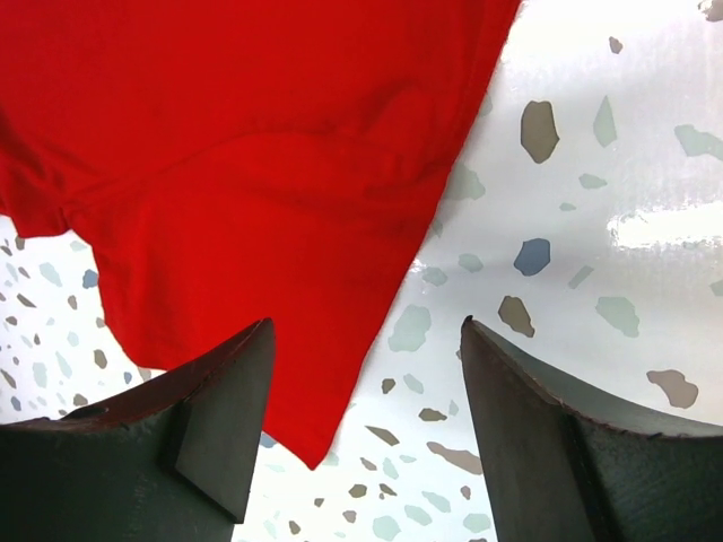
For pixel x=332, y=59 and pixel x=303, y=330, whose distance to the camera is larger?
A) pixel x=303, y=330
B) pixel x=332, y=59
A
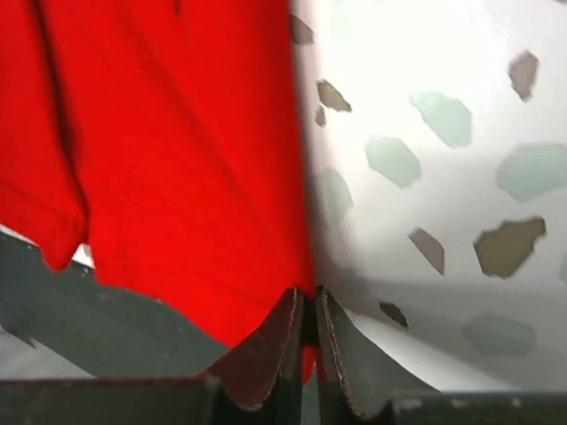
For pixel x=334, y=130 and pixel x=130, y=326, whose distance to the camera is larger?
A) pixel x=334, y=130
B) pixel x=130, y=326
B
